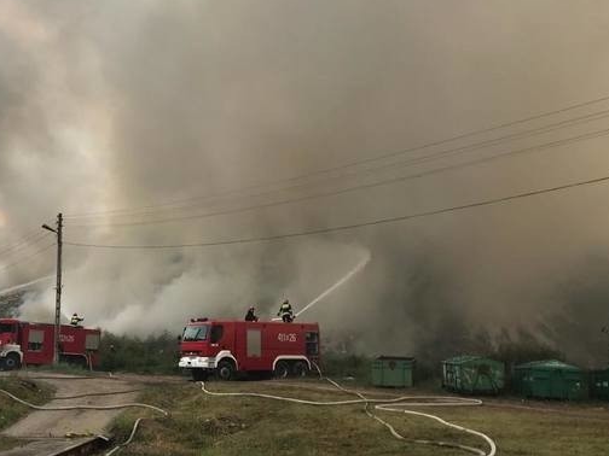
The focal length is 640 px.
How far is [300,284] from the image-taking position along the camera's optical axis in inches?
2146

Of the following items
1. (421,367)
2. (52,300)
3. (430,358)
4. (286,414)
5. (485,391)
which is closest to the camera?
(286,414)

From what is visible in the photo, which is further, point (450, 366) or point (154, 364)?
point (154, 364)

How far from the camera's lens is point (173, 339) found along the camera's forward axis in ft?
156

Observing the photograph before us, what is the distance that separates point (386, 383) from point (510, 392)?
17.2 feet

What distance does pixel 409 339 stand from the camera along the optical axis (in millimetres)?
49191

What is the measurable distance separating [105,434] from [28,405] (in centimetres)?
543

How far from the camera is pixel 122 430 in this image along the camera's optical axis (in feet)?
46.1

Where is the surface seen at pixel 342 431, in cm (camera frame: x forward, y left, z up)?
(1369, -80, -435)

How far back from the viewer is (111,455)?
38.2 ft

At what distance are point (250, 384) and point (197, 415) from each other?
911 cm

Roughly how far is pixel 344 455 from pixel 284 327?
19.9 metres

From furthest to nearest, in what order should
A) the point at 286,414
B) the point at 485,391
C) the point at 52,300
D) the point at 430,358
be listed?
the point at 52,300, the point at 430,358, the point at 485,391, the point at 286,414

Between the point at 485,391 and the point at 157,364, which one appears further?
the point at 157,364

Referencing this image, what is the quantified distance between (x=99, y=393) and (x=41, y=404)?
2.51 meters

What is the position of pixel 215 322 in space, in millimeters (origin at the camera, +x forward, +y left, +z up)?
(28632, 4012, -4301)

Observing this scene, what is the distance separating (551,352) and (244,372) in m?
24.4

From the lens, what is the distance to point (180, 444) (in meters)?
13.3

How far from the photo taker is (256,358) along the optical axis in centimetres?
2928

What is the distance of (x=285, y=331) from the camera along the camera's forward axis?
100 feet

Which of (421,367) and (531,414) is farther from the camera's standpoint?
(421,367)

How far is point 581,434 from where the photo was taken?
1419cm

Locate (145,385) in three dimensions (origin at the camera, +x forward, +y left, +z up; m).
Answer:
(25.27, 6.37, -6.34)
